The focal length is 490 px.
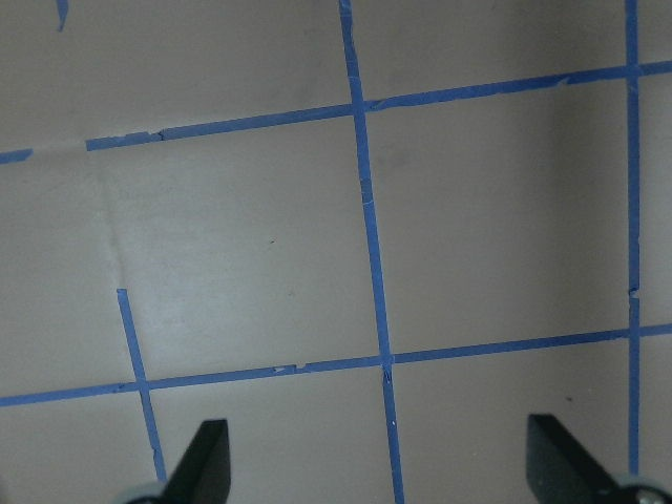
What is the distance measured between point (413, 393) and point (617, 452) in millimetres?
219

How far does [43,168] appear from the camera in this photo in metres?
0.452

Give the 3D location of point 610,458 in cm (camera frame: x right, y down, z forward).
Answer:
(27.8, 21.1, 49.6)

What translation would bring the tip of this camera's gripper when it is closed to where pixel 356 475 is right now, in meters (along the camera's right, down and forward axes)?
(0.007, 0.175, 0.349)

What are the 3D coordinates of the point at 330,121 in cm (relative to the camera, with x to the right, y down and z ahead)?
(-0.7, -11.7, 43.6)

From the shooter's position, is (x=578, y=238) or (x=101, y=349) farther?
(x=101, y=349)

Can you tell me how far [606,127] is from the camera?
0.429 metres

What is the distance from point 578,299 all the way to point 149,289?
1.347 feet

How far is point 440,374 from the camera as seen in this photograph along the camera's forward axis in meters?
0.483

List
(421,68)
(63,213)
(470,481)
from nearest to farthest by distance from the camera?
1. (421,68)
2. (63,213)
3. (470,481)

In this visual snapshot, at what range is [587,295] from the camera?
1.514 feet

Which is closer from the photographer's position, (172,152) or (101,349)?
(172,152)

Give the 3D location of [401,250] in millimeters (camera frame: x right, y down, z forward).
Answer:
(59, -2, 458)

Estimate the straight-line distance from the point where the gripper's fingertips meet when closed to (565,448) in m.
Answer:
0.060

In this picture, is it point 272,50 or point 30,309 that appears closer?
point 272,50

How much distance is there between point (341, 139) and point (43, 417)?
1.376ft

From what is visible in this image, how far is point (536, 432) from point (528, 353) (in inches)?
14.37

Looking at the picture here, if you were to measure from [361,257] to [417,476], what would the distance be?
24.0 centimetres

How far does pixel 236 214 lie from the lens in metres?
0.456

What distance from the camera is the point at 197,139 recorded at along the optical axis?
0.443 m

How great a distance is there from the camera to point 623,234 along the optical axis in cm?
44.9

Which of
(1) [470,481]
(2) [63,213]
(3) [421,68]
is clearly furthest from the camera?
(1) [470,481]

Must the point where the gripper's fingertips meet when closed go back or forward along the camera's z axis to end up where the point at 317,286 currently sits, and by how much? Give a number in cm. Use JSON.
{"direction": "forward", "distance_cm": 30.8}

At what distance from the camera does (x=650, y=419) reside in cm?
48.6

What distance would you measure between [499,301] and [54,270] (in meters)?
0.430

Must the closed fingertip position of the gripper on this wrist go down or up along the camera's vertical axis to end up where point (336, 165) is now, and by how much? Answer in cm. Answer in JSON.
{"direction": "up", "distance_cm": 13.6}

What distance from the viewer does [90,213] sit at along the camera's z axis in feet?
1.510
